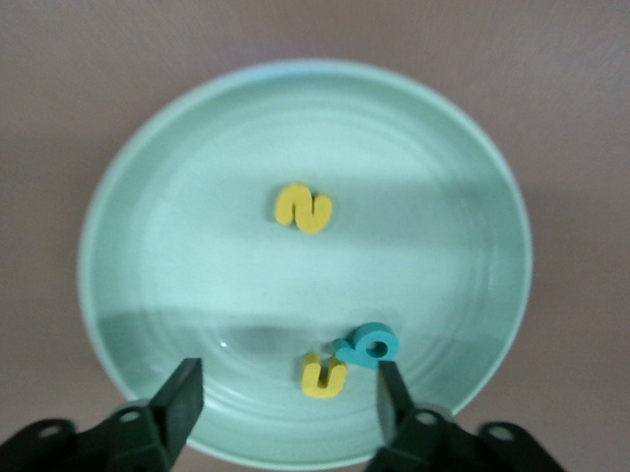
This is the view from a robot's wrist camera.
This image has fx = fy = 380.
### How far in front of the end effector tip, along its axis, is the green plate near [197, 246]?
2.2 cm

### How far to the left or right of where the gripper is pointing is the green plate near [197, 246]?
Left by 4.6 cm

### Determine the vertical component, in the gripper camera image, of the green plate near [197, 246]'s offset from the gripper's pointing line.
Up by 5.3 cm

